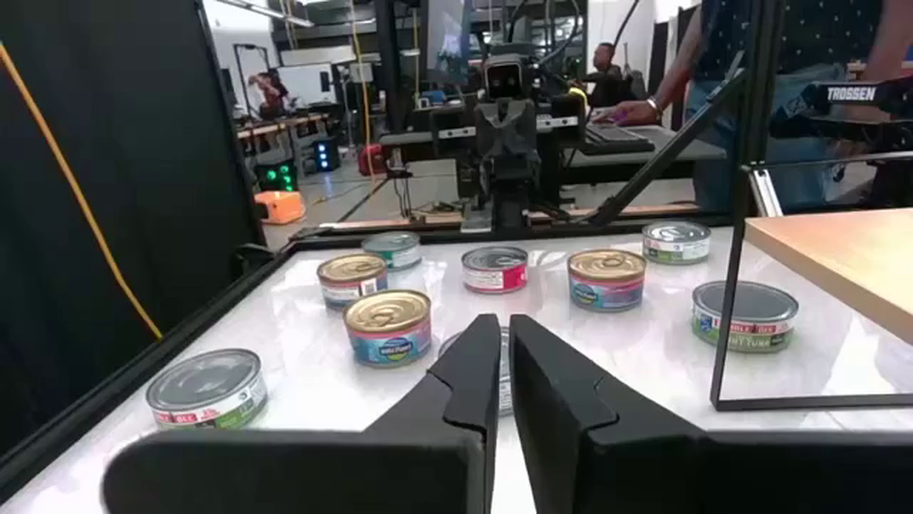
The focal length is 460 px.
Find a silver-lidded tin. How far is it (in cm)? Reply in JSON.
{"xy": [676, 240], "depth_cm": 60.0}
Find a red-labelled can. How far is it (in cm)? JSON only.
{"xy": [492, 263], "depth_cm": 57.1}
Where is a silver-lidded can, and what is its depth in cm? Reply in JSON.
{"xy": [207, 393], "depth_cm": 35.6}
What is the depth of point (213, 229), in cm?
169.5
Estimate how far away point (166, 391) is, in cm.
35.7
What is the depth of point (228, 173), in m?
1.703
